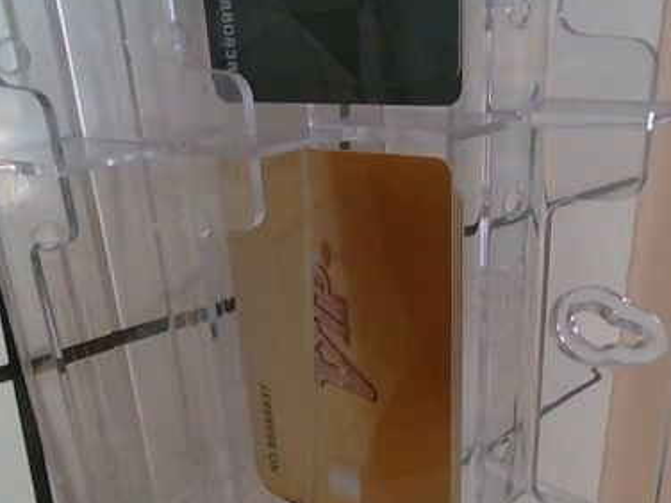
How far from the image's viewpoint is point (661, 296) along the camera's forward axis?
377mm

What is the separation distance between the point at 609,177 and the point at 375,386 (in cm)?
22.3

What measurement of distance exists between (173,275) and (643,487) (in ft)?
1.14

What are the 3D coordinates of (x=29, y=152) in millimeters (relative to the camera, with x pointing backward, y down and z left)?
(-142, -20, 63)

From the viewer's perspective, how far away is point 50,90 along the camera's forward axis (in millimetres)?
143

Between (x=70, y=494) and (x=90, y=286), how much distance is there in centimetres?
5.2

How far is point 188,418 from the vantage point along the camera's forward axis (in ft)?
0.60

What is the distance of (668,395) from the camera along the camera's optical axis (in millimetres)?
388

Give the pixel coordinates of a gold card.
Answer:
(354, 350)

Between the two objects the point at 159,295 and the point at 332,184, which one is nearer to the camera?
the point at 332,184

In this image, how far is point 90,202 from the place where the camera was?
0.15m

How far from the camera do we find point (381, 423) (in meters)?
0.14

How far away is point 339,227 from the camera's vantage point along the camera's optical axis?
0.13m

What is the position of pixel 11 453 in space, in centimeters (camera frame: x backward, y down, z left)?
(-15.2, 4.6, 7.3)

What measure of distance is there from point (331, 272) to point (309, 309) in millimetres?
11

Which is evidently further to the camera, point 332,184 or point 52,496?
point 52,496

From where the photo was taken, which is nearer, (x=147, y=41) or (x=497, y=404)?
(x=147, y=41)

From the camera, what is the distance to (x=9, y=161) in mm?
140
